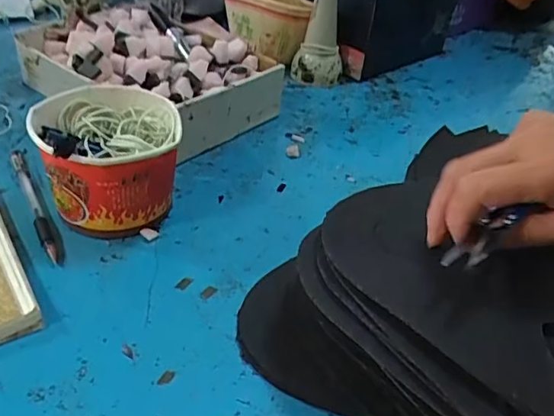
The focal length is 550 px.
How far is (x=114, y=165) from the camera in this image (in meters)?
0.402

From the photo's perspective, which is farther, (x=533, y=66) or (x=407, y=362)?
(x=533, y=66)

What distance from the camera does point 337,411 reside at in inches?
13.39

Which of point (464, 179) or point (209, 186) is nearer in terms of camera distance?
point (464, 179)

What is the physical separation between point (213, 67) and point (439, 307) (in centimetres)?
41.1

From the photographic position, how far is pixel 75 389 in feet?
1.132

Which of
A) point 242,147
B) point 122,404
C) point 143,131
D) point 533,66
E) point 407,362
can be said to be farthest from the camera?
point 533,66

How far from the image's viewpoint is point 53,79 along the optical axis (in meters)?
0.597

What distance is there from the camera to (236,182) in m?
0.534

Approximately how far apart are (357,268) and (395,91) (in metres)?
0.496

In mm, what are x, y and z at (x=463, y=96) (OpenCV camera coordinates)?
(266, -158, 774)

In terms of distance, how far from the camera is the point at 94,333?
1.242ft

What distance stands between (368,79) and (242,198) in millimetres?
335

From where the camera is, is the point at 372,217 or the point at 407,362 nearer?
the point at 407,362

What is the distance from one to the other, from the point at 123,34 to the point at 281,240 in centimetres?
32.8

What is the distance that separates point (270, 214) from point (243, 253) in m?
0.061

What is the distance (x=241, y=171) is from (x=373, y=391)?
288mm

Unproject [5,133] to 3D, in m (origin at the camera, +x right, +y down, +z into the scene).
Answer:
(-0.278, -0.076, 0.568)

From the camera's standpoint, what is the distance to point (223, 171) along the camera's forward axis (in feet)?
1.790

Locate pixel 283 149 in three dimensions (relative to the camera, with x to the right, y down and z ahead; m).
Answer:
(0.007, -0.063, 0.592)

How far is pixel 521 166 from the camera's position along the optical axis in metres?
0.285

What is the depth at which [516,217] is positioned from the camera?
0.957ft

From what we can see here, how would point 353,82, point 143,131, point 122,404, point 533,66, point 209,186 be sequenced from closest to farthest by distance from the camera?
point 122,404 < point 143,131 < point 209,186 < point 353,82 < point 533,66
